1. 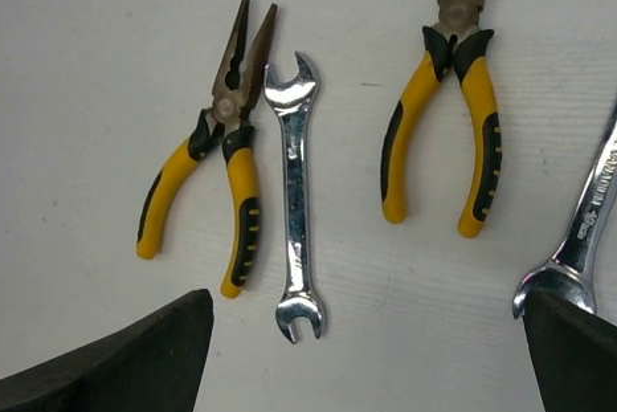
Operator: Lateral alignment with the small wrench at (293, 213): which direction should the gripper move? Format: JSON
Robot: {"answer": "left"}
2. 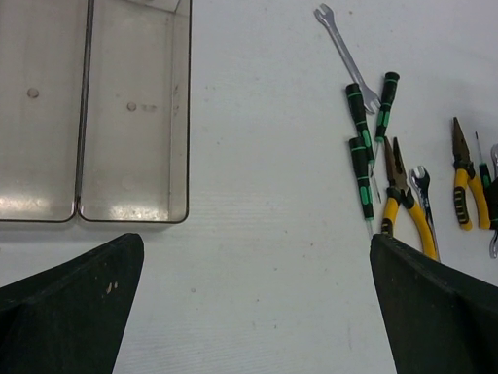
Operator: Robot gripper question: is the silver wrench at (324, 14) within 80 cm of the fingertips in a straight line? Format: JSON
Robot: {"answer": true}
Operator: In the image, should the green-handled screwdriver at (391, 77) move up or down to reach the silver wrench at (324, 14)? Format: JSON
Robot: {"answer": "up"}
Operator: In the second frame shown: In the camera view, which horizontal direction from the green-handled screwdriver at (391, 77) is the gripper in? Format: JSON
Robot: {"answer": "left"}
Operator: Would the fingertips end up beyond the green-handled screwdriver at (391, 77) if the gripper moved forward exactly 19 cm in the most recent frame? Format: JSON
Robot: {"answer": false}
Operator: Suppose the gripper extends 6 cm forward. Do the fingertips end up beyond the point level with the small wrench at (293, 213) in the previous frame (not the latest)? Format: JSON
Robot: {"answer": false}
